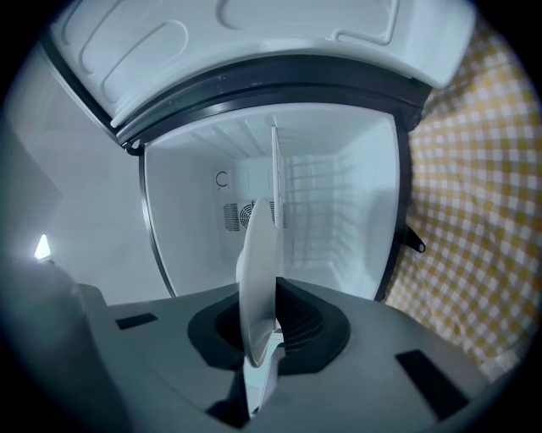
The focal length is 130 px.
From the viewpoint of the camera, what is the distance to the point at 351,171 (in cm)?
25.3

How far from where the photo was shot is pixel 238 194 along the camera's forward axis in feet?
1.235

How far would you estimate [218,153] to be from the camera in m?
0.275

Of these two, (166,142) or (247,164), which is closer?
(166,142)

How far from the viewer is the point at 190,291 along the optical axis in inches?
10.77

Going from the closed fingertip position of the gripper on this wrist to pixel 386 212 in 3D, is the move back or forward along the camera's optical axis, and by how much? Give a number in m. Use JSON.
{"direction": "forward", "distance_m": 0.052}

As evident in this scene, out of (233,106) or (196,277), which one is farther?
(196,277)

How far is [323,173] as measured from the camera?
332 millimetres

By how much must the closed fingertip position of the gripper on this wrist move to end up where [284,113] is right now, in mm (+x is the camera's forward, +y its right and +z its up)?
(34, 26, 188)

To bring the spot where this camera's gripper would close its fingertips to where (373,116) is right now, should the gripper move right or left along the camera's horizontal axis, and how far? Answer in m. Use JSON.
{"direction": "right", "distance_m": 0.148}

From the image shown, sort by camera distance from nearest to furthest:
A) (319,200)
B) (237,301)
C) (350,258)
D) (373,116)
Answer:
1. (237,301)
2. (373,116)
3. (350,258)
4. (319,200)

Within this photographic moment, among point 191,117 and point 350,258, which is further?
point 350,258

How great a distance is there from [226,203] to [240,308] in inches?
13.94

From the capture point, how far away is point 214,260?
39.0 centimetres

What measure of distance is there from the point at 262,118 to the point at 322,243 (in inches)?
14.00

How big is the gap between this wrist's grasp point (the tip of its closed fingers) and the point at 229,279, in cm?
31.5

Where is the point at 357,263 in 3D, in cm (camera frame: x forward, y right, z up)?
(23.7, 18.7, -10.0)

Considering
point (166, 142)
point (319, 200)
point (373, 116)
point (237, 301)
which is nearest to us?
point (237, 301)

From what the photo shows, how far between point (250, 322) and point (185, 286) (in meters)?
0.292

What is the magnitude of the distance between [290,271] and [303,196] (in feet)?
0.783

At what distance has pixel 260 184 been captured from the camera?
0.360 metres

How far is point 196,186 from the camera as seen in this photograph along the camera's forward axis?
31.1 centimetres

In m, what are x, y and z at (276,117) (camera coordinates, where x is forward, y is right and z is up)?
(0.148, 0.008, 0.135)

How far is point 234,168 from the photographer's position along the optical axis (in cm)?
36.0

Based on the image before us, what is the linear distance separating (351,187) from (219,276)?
44.4 cm

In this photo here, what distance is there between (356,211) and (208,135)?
32.3 cm

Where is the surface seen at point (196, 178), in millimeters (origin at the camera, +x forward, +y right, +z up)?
(307, -199, 102)
